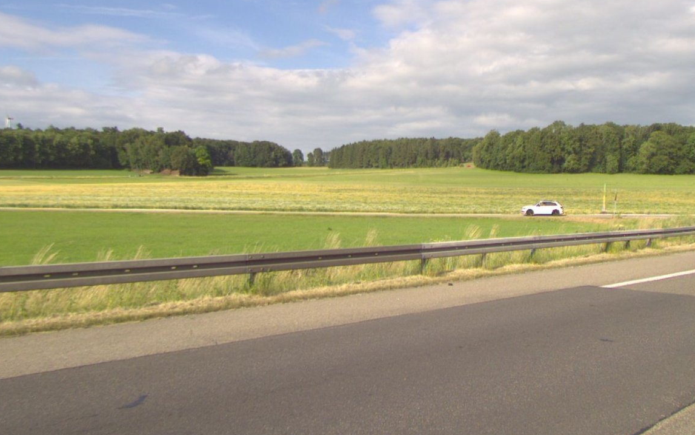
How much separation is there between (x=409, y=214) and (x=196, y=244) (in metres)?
34.0

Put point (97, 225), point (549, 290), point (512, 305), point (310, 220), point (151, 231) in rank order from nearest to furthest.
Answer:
point (512, 305) → point (549, 290) → point (151, 231) → point (97, 225) → point (310, 220)

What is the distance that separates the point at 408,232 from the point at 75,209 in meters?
48.9

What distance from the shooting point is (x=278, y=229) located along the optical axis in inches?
1999

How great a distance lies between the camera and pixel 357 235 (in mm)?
44302

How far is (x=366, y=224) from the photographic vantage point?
185 feet

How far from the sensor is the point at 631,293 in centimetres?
1004

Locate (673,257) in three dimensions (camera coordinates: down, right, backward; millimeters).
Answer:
(1102, 9261, -16578)

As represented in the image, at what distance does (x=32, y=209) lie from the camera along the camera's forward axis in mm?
78170

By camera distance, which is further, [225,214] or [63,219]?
[225,214]

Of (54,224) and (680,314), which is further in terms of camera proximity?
(54,224)

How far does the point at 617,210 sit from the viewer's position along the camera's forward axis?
202 feet

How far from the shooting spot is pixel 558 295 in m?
9.87

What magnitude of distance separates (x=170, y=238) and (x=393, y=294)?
3421cm

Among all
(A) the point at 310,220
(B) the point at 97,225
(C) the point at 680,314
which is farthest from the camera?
(A) the point at 310,220

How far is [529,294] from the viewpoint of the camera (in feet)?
32.8

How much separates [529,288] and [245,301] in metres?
5.11

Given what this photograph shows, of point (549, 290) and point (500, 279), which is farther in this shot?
point (500, 279)

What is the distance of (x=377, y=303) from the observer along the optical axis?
919 centimetres

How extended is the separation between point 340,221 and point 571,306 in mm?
53815

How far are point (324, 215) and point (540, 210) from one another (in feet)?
79.6

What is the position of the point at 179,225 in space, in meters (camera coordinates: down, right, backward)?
(0.68, -15.32, -56.10)

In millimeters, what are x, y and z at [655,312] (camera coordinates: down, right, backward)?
(1275, 4297, -8175)
